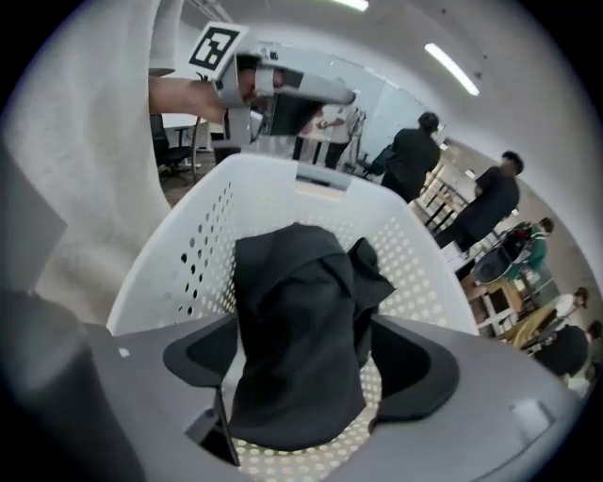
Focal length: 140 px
- depth at point [332, 144]: 1.6 m
- spatial distance point [335, 129] to point [327, 158]: 0.4 m
- lens-to-point [335, 152] distance: 1.7 m
- Distance (point [335, 152], point [390, 135]): 2.0 m
- estimated depth of point [335, 129]: 1.4 m
- camera-to-point [390, 135] distance: 2.4 m
